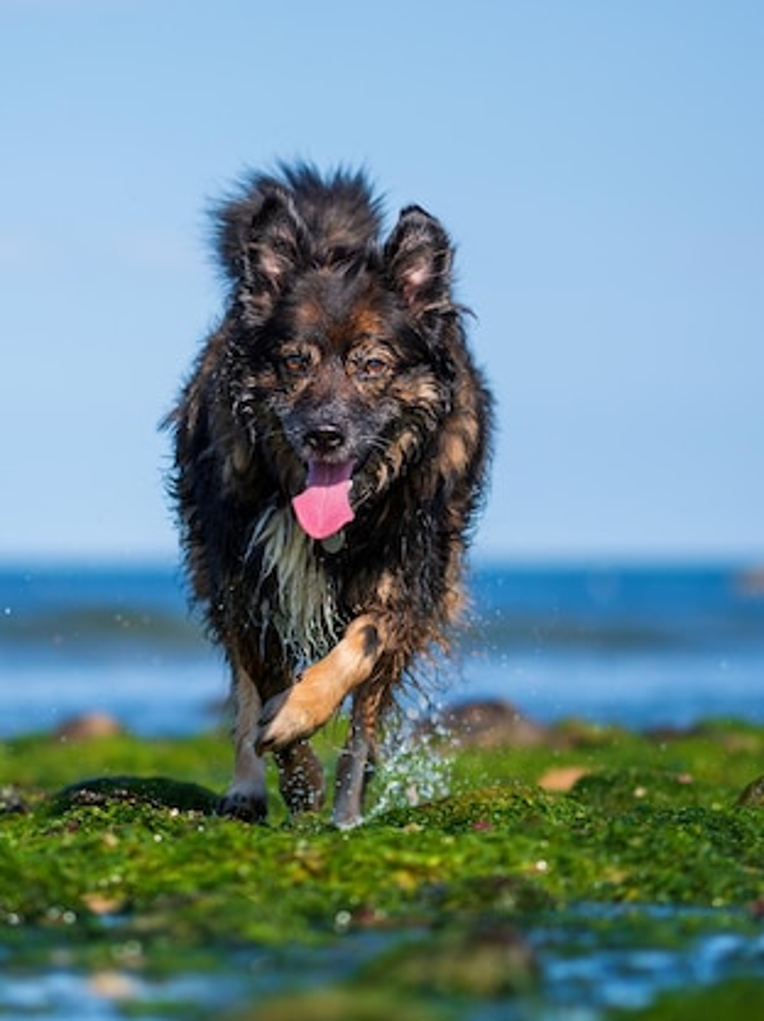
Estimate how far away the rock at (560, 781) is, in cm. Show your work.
Endpoints: (538, 777), (589, 772)
Actual size: about 35.7 cm
Size in pixels = sqrt((589 - 538)^2 + (777 - 772)^2) = 51 px
Focal length: about 2270 px
Distance from the camera = focal length * actual size / size in pixels = 2270 * 35.7 / 51 = 1589.0 cm
